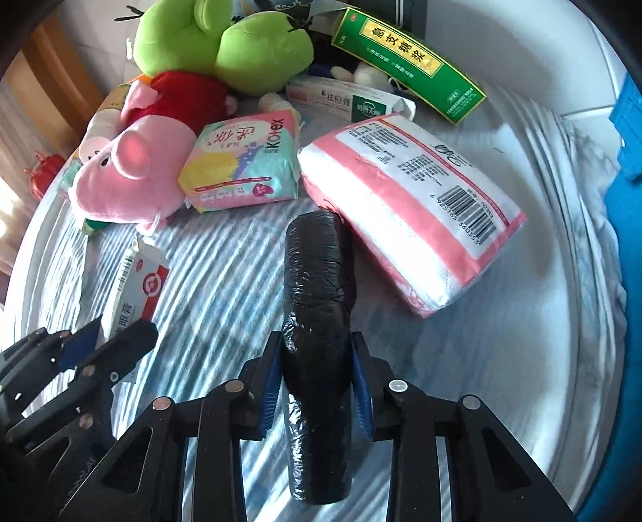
am i right that the surface at [126, 364] is further from camera than the surface at [151, 373]
True or false?
Answer: false
am i right that the surface at [288, 241] is further from camera than the surface at [289, 444]
True or false?
Answer: true
am i right that the surface at [403, 280] is further from camera than the surface at [457, 272]
True or false?
Answer: true
please estimate depth for the surface at [341, 198]
(in centimetres)
Answer: It's roughly 12.1 centimetres from the lens.
In three-dimensional space, how far apart are the surface at [289, 444] and the surface at [151, 373]? (in centimetres)
Answer: Looks like 11.5 centimetres.
